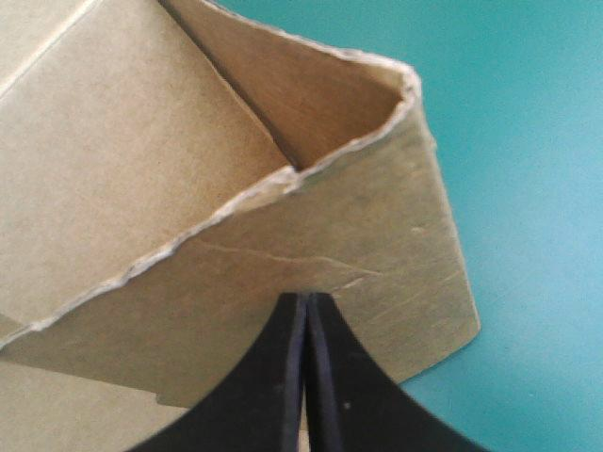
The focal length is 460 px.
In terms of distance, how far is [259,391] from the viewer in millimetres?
75

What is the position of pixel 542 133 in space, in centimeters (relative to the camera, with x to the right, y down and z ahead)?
(13.0, -3.8, 25.3)

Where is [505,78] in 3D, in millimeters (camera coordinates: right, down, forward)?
(118, -73, 271)

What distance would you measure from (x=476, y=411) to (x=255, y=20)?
0.308 metres

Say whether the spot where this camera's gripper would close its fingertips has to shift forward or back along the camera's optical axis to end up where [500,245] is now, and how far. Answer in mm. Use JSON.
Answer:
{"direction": "forward", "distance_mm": 122}

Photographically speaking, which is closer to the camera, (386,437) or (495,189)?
(386,437)

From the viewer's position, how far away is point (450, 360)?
0.779ft

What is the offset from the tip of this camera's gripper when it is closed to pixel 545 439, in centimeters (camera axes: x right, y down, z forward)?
(10.9, 7.4, 9.0)

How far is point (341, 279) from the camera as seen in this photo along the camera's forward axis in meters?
0.124

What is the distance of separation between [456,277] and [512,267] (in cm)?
10.5

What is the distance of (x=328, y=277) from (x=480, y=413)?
0.506 ft

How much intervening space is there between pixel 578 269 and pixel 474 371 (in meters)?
0.070

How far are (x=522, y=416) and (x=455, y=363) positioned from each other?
0.036m

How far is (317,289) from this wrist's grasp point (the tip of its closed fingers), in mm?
10

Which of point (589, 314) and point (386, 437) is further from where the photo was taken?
point (589, 314)

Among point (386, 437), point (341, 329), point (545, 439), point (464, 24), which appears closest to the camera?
point (386, 437)

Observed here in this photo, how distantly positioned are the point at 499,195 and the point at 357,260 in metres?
0.164

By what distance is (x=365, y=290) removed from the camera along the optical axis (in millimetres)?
134

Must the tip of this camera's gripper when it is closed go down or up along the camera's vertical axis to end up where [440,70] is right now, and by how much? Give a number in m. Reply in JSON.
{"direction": "up", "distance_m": 0.115}

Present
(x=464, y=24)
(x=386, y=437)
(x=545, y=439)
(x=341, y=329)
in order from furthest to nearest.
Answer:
(x=464, y=24) → (x=545, y=439) → (x=341, y=329) → (x=386, y=437)

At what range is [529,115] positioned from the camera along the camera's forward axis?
0.259 m

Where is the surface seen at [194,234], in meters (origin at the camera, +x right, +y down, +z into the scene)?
(-0.022, 0.006, 0.095)

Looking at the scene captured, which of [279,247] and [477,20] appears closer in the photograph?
[279,247]

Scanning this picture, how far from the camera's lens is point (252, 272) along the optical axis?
11.0cm

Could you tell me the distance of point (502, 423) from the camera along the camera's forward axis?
22.1 cm

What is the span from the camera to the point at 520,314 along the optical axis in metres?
0.231

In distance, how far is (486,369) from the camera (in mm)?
230
